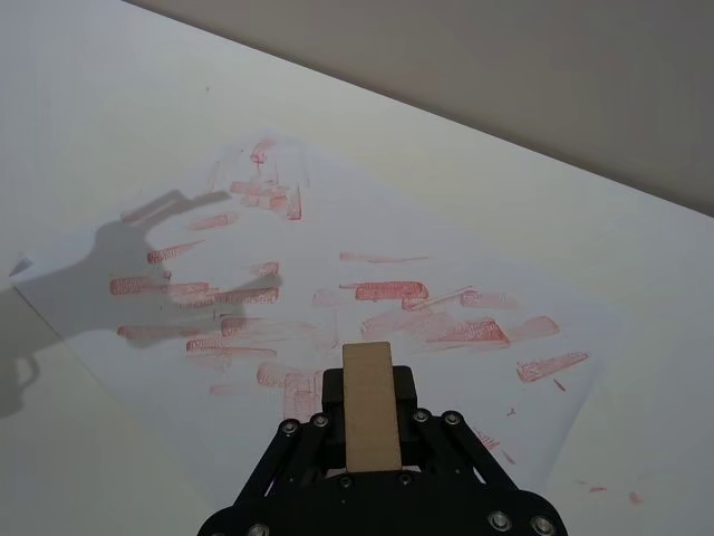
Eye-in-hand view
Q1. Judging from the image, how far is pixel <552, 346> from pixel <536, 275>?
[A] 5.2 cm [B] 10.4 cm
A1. [A]

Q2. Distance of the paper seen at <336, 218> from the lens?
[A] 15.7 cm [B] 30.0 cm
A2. [B]

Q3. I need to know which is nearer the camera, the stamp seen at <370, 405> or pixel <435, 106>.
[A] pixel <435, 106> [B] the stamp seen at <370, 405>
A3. [B]

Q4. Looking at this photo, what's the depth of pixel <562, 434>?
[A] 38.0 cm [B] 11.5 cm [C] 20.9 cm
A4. [C]

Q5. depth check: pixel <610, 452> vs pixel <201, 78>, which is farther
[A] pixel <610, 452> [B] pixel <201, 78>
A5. [B]

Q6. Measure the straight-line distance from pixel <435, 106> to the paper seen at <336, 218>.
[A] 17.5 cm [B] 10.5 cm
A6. [A]

